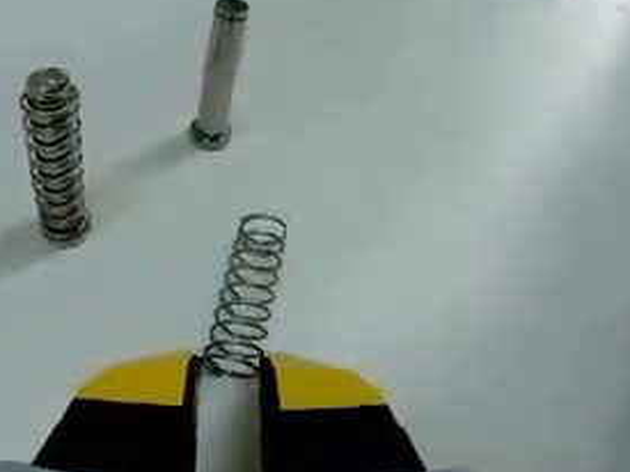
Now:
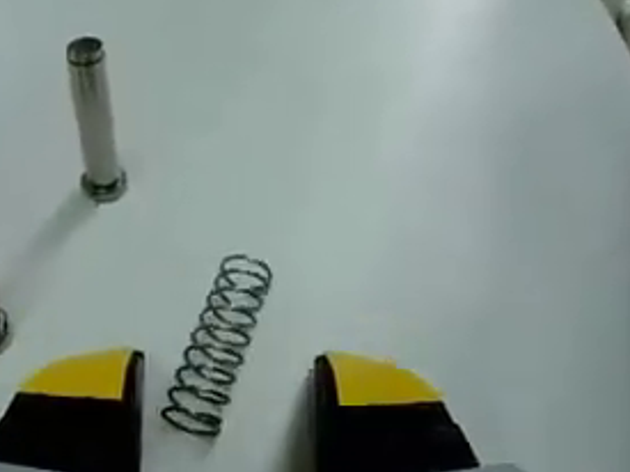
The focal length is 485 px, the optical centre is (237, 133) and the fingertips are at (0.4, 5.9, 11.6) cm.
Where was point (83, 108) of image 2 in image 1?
[213, 61]
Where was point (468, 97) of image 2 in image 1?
[553, 158]
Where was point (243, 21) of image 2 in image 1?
[368, 32]
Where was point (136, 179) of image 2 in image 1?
[239, 138]
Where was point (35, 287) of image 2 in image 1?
[124, 201]
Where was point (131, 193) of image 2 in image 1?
[232, 148]
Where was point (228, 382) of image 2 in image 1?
[258, 334]
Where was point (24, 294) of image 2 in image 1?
[111, 203]
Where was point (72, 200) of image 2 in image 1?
[176, 139]
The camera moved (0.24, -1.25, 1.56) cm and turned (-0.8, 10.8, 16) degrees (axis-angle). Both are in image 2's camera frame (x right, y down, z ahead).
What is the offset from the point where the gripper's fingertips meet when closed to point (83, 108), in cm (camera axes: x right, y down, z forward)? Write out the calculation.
Same point in image 1: (213, 61)
Lens distortion: small
With the camera's turn undone = (213, 61) rotated by (0.8, -10.8, -16) degrees = (100, 74)
Parallax in y = 74 − 108 = -34 px
Pixels from centre = 74 − 133 = -59 px
Depth = (focal length × move down − pixels from centre × move ahead) ÷ parallax = (485 × (-1.25) − (-59) × 1.56) ÷ (-34) = (-606.25 − (-92.04)) ÷ (-34) = -514.21 ÷ (-34) = 15.1 cm
Right of the camera ≈ -5.0 cm
Down from the camera ≈ -0.8 cm
From the fingertips = (right, down, depth) − fingertips = (-5.0, -0.8, 15.1) − (0.4, 5.9, 11.6) = (-5.4, -6.7, 3.5) cm
Between the fingers? no
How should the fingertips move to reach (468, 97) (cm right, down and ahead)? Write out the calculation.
Same point in image 1: (553, 158)
Lens distortion: too large to triangulate
Estimated depth ≈ 23.3 cm
Right of the camera ≈ 12.1 cm
Down from the camera ≈ -1.9 cm
From the fingertips = (right, down, depth) − fingertips = (12.1, -1.9, 23.3) − (0.4, 5.9, 11.6) = (11.7, -7.8, 11.7) cm
Between the fingers? no
